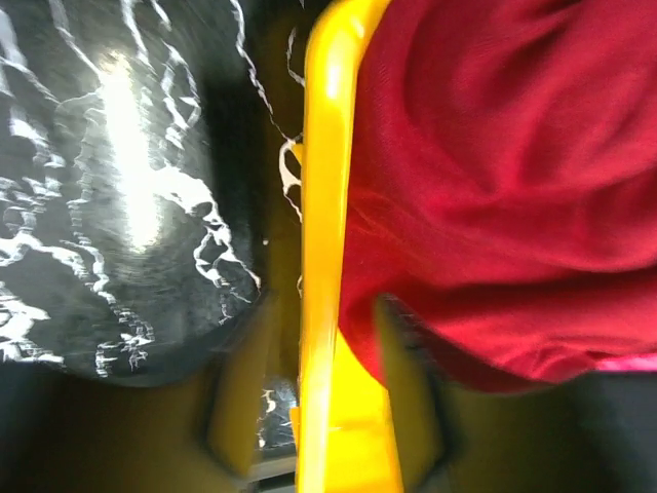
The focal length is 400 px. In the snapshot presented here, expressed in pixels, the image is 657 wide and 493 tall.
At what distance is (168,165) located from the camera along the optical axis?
15.7 centimetres

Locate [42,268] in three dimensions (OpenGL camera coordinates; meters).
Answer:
(-0.119, -0.008, -0.164)

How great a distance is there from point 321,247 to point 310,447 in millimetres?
94

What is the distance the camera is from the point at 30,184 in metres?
0.148

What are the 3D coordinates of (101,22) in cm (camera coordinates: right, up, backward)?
(-7.5, 7.5, -13.0)

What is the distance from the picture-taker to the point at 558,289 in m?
0.137

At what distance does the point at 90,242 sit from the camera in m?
0.164

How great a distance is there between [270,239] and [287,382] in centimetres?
10.0

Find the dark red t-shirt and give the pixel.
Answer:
(493, 185)

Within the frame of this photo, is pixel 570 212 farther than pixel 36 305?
No

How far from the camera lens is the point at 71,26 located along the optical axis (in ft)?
0.422

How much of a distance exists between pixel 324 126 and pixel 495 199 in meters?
0.054

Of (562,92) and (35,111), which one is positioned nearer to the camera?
(562,92)

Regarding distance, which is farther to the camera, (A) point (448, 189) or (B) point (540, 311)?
(B) point (540, 311)

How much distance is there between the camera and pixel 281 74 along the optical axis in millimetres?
151

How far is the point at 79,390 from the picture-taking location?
0.032 m

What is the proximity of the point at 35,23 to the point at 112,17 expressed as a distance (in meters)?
0.023

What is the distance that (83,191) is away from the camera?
0.154m
